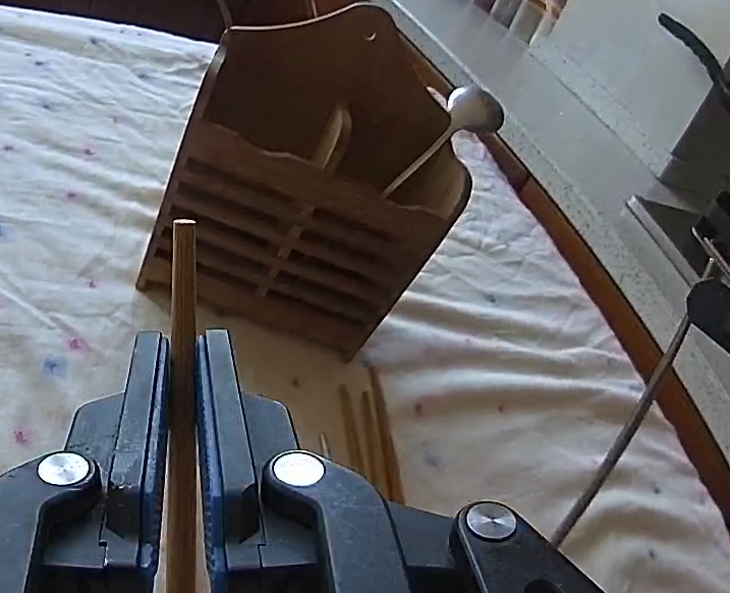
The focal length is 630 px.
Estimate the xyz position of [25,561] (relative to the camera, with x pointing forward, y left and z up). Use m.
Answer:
(0.057, 0.034, -0.030)

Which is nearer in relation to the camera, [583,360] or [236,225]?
[236,225]

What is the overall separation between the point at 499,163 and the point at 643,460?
0.402 meters

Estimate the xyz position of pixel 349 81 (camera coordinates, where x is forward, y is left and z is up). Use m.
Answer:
(0.328, 0.005, 0.115)

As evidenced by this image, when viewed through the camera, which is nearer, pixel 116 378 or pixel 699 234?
pixel 116 378

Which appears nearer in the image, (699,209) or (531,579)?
(531,579)

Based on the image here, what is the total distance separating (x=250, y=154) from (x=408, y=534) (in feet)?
0.778

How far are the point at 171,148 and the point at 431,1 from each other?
2.381 feet

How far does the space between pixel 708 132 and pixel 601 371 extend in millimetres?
536

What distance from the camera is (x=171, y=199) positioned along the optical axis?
0.300 meters

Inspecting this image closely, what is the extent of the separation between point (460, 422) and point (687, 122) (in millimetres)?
678

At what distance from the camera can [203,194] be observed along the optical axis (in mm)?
299

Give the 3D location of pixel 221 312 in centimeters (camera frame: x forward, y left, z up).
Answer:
(35.8, 8.3, -1.0)

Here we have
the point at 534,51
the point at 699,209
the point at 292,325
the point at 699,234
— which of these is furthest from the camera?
the point at 534,51

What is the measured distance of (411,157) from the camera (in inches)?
13.96

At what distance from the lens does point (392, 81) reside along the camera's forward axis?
13.00 inches

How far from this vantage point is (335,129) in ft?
0.982

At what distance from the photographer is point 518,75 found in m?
0.878

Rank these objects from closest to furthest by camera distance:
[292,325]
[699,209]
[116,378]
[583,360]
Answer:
[116,378] → [292,325] → [583,360] → [699,209]

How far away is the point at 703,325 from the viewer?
0.704 feet

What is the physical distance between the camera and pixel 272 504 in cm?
7.7

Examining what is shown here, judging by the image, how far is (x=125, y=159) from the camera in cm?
40.9

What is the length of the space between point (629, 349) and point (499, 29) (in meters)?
0.740
